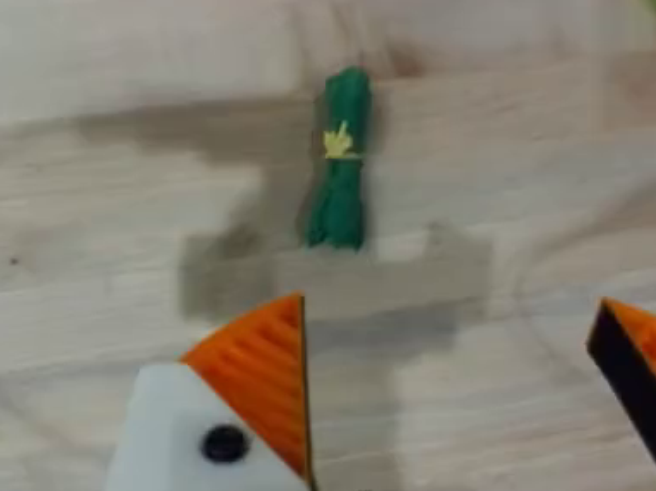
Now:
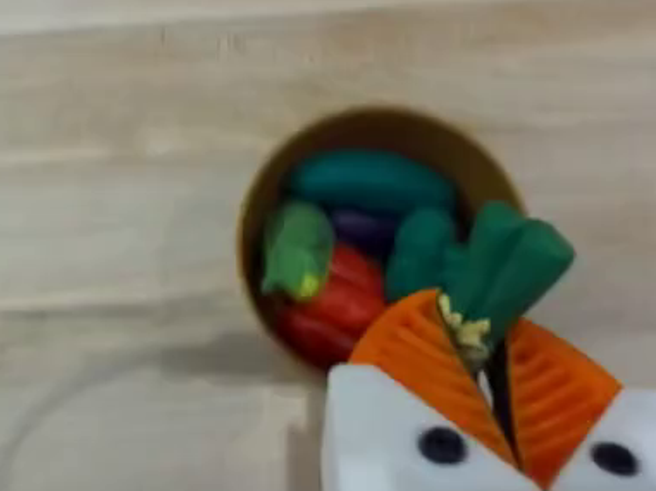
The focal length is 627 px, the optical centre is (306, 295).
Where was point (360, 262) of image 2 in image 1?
out of view
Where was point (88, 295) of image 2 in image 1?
out of view
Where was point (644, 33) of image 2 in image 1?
out of view
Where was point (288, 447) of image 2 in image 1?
[234, 15]
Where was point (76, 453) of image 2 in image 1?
[2, 25]
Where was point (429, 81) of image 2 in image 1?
out of view
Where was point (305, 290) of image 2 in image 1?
out of view
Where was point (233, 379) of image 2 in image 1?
out of view
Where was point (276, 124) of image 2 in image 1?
out of view
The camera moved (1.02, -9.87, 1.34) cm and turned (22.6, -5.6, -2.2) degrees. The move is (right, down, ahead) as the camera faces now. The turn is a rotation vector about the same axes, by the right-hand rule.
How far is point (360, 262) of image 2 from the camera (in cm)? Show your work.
Match in image 1: out of view, so can't triangulate
Estimated depth ~ 33.5 cm
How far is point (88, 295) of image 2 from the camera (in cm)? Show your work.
Match in image 1: out of view, so can't triangulate
Estimated depth ~ 38.5 cm
